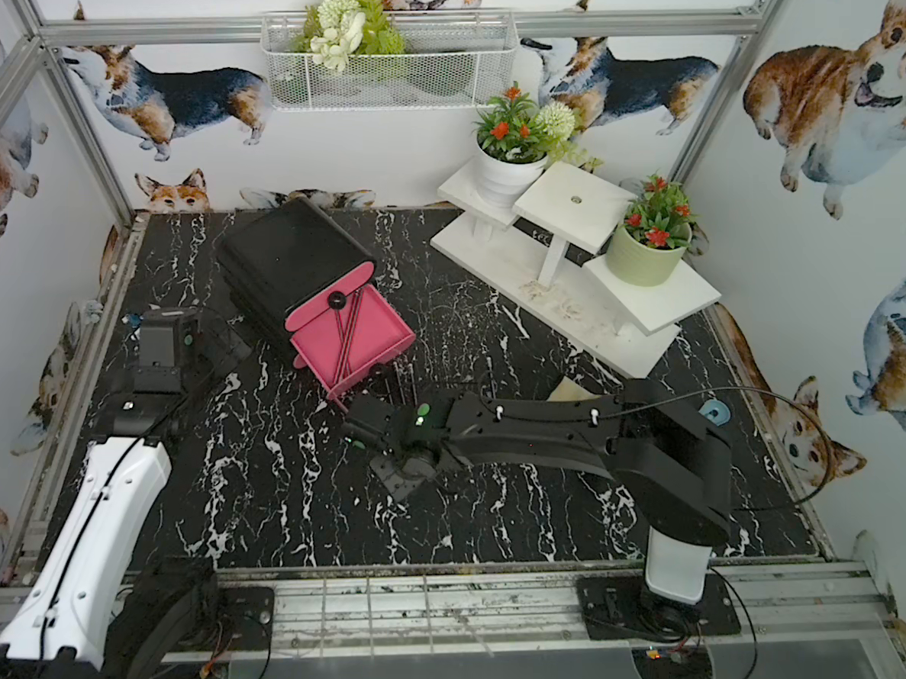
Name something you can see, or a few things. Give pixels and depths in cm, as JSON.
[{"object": "green fern white flowers", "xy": [340, 26], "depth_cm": 81.0}, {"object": "green pot red flowers", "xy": [648, 246], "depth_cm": 83.5}, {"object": "white pot red flowers", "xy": [515, 139], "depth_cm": 92.1}]
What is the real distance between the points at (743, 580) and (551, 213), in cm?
58.3
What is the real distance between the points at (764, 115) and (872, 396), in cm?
48.1
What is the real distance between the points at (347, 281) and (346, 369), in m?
0.142
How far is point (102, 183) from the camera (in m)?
1.158
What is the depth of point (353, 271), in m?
0.916
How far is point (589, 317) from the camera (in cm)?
104.3
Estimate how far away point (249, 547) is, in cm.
81.1
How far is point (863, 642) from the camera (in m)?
0.737
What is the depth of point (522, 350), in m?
1.021
